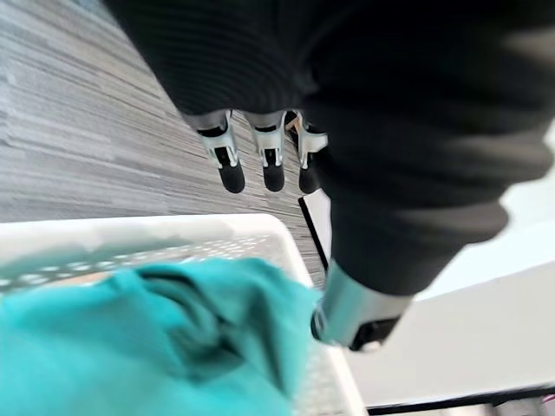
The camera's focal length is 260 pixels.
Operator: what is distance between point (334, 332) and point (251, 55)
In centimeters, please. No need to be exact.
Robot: approx 10 centimeters
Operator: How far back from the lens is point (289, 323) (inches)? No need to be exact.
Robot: Roughly 8 inches.
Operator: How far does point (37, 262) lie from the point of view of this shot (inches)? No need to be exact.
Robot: Close to 5 inches.
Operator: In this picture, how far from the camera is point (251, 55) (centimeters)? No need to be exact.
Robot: About 7 centimeters from the camera.
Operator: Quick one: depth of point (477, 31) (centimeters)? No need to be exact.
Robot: Depth: 4 centimeters.
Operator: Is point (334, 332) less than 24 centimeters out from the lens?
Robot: yes
